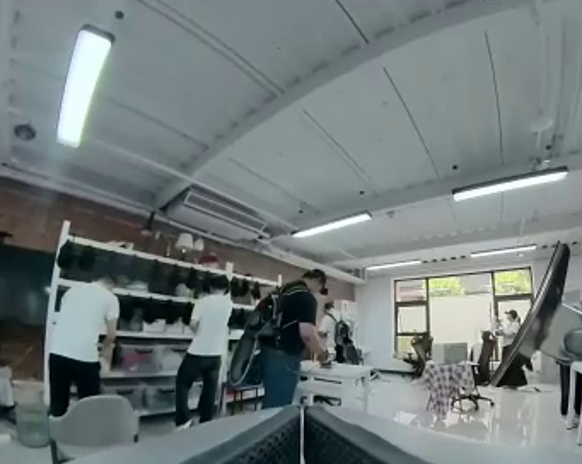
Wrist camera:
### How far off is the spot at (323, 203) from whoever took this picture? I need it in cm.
371.2 centimeters

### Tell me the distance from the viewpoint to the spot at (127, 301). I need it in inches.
93.7 inches

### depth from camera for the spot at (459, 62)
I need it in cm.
151.2 centimeters

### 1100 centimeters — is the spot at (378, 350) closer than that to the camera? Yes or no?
Yes

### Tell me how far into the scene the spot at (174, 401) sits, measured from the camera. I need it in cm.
237.7 centimeters

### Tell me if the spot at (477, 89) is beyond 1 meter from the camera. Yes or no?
Yes

